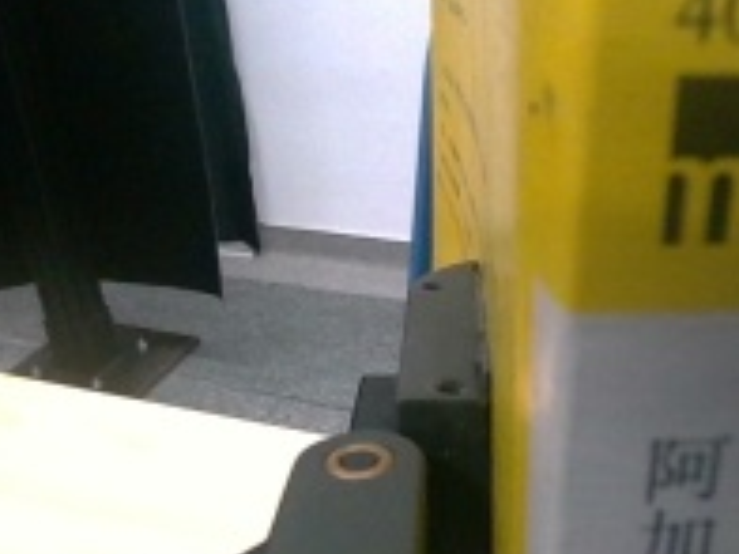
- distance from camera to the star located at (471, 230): No star in view
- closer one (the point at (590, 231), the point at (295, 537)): The point at (590, 231)
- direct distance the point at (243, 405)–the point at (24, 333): 59.3 cm
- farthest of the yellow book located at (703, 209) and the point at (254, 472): The point at (254, 472)
